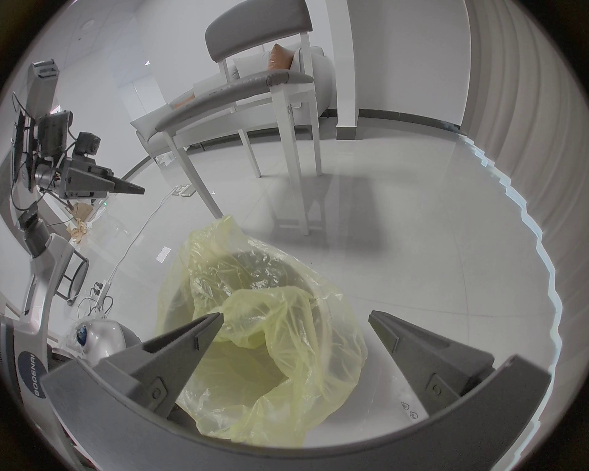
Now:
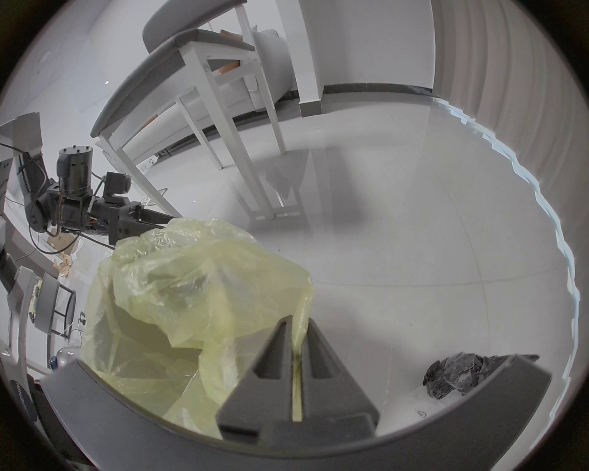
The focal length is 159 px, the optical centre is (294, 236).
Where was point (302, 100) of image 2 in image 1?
[339, 124]
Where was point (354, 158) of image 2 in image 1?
[380, 192]
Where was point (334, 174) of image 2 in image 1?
[362, 204]
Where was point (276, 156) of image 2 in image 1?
[312, 176]
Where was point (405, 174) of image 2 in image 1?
[421, 213]
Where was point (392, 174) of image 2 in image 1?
[410, 212]
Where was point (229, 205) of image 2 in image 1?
[267, 215]
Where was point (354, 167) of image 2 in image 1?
[379, 200]
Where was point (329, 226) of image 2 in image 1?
[353, 250]
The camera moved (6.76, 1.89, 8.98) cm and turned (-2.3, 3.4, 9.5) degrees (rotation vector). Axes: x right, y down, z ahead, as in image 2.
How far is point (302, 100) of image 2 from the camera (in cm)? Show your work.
Same point in image 1: (339, 124)
Lens distortion: too large to triangulate
Depth by eye ≈ 81.9 cm
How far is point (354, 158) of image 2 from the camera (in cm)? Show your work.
Same point in image 1: (380, 192)
Lens distortion: too large to triangulate
Depth by eye ≈ 51.8 cm
